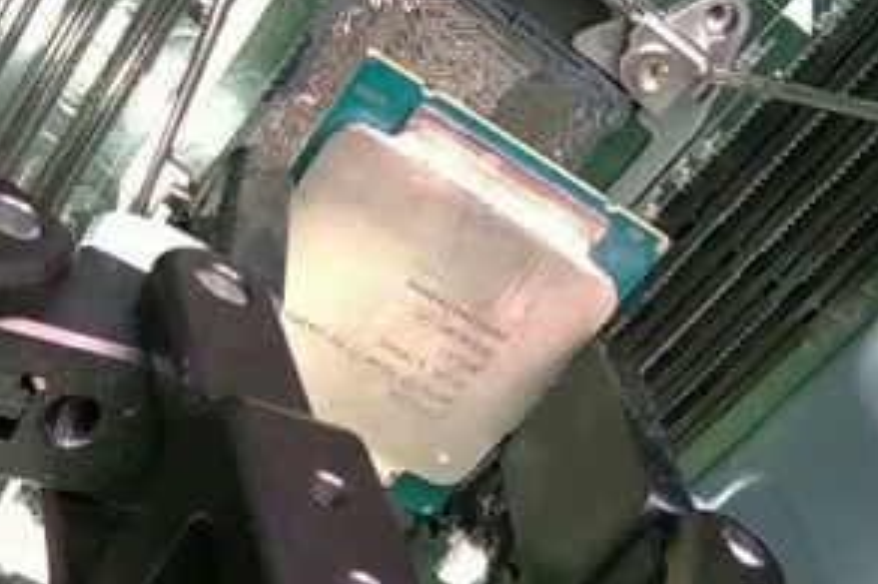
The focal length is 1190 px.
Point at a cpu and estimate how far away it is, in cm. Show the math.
Location: (447, 292)
Opposite edges: (288, 207), (553, 381)
Size in the image = sqrt((553 - 288)^2 + (381 - 207)^2) = 317 px
True size ≈ 4.2 cm
Distance from the camera = focal length * true size / size in the image = 1190 * 4.2 / 317 = 15.8 cm
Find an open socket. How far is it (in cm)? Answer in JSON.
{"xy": [498, 7], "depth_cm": 18.9}
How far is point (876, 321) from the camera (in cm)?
22.0
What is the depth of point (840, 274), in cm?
21.0
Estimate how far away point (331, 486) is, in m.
0.09
